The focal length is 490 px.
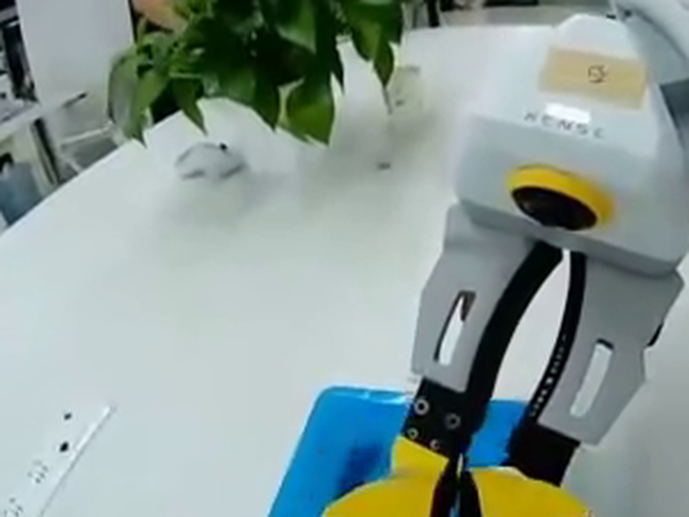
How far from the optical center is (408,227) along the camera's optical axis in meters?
0.482

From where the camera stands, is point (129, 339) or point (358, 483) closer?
point (358, 483)

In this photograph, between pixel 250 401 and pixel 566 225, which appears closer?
pixel 566 225

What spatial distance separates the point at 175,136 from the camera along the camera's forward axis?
0.959 m

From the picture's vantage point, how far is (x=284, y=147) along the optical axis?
2.445 feet

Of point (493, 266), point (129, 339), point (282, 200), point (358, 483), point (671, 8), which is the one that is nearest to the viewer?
point (671, 8)

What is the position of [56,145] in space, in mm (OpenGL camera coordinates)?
(-1869, 682, -2614)

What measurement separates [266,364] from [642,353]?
0.285m

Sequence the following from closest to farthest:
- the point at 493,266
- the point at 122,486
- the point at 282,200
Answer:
1. the point at 493,266
2. the point at 122,486
3. the point at 282,200

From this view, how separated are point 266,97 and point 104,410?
0.354m

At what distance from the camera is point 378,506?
0.092m

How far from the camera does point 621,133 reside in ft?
0.288

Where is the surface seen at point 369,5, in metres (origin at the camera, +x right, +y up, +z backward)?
(0.017, 0.285, -0.495)

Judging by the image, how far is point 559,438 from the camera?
0.135 meters

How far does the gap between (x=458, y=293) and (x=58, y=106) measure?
9.830 ft

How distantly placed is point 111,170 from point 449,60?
0.802m

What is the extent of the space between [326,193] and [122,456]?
38.2cm

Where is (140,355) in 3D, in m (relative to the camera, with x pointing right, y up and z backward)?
(-0.185, -0.084, -0.400)

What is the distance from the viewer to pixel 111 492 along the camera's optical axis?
0.283 metres

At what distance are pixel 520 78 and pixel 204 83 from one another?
476 mm

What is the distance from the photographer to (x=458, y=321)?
0.172 meters

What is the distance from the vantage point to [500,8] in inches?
218.24

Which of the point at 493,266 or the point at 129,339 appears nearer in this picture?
the point at 493,266
